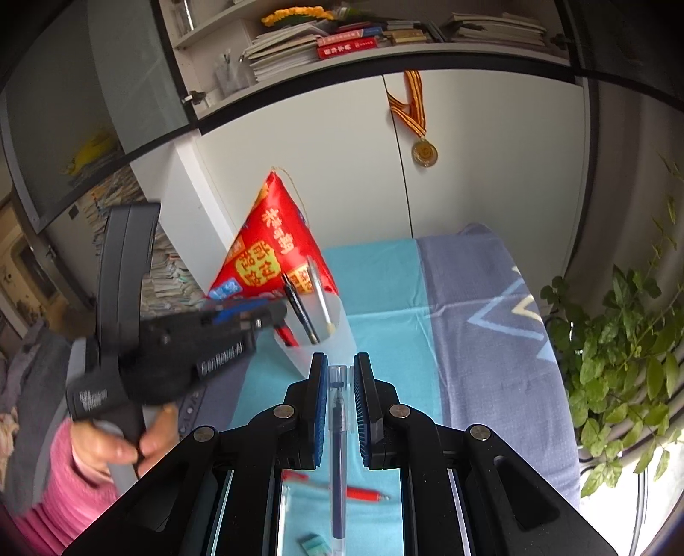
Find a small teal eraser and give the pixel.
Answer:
(314, 543)

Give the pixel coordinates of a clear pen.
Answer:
(319, 295)

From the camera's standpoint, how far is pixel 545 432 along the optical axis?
17.9 centimetres

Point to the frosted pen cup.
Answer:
[338,329]

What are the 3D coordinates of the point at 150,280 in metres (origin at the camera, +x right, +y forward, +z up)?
(-0.983, 1.115, 0.062)

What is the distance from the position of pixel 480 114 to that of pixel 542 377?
0.541m

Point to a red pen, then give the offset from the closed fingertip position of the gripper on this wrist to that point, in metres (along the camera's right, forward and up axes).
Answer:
(359, 492), offset (0.018, 0.065, -0.151)

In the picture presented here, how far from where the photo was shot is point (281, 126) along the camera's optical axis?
1.753 ft

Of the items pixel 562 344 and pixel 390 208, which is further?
pixel 390 208

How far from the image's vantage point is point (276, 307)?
8.49 inches

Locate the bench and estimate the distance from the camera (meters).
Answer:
(385, 274), 0.418 meters

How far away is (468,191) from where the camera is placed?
22.44 inches

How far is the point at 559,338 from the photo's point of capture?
1.406 feet

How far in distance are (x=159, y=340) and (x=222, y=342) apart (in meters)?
0.039

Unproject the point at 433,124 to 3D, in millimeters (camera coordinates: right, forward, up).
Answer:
(209, 474, 374)

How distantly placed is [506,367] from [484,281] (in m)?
0.144

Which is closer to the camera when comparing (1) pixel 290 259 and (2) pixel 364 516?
(2) pixel 364 516

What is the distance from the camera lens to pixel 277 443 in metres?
0.065

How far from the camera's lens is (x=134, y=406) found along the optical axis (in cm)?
9.6

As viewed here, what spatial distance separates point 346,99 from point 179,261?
92.6cm

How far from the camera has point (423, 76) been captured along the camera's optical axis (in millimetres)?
400

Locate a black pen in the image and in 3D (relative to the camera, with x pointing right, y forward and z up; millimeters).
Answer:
(299, 308), at (-40, 265, -17)

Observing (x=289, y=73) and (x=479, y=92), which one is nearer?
(x=479, y=92)
